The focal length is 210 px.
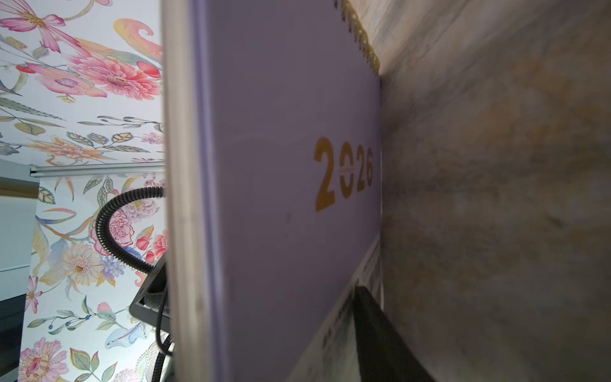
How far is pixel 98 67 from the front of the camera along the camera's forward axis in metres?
0.35

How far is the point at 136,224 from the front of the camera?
811mm

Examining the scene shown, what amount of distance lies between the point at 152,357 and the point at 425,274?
100.6cm

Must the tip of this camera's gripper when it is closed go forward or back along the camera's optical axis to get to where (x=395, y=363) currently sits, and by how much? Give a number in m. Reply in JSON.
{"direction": "back", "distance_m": 0.037}

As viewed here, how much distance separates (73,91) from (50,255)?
2.263ft

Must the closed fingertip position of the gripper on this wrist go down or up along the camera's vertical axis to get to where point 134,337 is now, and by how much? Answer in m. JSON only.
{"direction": "down", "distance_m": 0.456}

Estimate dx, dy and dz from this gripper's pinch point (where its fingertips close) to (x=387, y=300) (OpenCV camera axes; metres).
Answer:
(0.067, 0.032, 0.065)

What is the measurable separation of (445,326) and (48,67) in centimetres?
58.1

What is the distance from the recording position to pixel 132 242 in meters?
0.80

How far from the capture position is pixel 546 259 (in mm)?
66

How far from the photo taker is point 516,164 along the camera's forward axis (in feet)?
0.24

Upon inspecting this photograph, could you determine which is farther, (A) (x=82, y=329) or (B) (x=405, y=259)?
(A) (x=82, y=329)

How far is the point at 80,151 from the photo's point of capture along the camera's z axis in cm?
67.5

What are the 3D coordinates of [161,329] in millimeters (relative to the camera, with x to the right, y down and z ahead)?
(-108, 108, 169)

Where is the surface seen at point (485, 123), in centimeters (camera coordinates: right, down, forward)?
(7.2, -2.2, 8.2)

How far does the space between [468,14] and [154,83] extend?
18.56 inches

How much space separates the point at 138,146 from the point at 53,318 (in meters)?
0.62

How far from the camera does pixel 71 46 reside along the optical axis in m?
0.30

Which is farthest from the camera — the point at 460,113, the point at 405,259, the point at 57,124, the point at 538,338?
the point at 57,124

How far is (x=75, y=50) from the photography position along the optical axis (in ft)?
1.02

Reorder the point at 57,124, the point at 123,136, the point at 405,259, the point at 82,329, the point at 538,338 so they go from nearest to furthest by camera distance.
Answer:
the point at 538,338, the point at 405,259, the point at 57,124, the point at 123,136, the point at 82,329

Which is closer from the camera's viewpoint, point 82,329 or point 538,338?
point 538,338

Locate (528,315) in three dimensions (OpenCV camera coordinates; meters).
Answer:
(0.077, 0.042, 0.072)

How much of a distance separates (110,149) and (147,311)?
0.73 m

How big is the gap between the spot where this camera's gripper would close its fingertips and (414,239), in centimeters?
7.8

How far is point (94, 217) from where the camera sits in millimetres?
791

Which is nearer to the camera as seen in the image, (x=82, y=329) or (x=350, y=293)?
(x=350, y=293)
